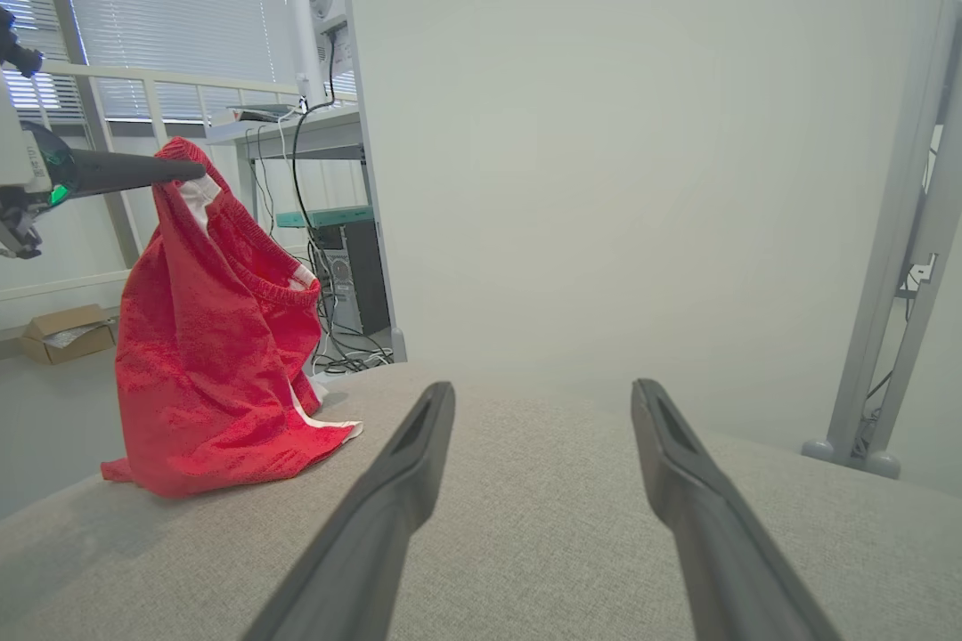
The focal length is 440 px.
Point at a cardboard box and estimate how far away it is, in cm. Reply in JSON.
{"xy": [84, 319], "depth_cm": 159.4}
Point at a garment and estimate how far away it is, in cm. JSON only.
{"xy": [218, 330], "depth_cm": 33.9}
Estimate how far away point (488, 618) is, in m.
0.216
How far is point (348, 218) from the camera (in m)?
1.487
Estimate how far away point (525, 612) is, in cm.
21.8
